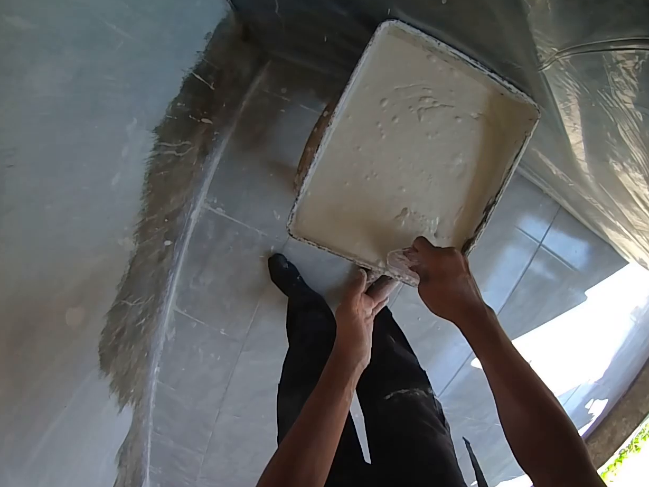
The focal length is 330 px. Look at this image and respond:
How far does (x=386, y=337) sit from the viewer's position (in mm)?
846

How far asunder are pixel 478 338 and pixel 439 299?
71 millimetres

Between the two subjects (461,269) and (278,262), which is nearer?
(461,269)

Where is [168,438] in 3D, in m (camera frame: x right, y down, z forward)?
(-0.851, 0.987, 1.333)

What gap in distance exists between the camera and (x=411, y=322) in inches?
42.80

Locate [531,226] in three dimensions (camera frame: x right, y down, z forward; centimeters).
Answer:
(73.4, -7.5, 99.1)

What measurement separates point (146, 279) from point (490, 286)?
1.160 meters

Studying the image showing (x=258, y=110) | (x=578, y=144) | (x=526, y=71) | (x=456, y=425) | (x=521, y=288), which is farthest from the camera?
(x=456, y=425)

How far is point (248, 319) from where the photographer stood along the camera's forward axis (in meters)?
1.092

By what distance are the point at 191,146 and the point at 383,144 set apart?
48.8 centimetres

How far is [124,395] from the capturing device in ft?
2.727

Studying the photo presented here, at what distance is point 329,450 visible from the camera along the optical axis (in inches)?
13.27

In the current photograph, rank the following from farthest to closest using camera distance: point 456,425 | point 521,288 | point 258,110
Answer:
point 456,425, point 521,288, point 258,110

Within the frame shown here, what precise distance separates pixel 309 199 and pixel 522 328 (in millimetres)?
1083

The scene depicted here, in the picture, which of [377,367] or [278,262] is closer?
[377,367]

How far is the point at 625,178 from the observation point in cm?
39.0

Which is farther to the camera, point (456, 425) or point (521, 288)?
point (456, 425)

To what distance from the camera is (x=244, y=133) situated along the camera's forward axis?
0.936 m

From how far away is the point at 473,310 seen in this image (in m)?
0.357

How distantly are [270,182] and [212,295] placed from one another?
0.439 m

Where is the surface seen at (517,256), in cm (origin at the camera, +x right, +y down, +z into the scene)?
(70.0, 3.8, 103.3)

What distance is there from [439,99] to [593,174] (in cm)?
36.8

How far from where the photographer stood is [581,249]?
0.990 meters
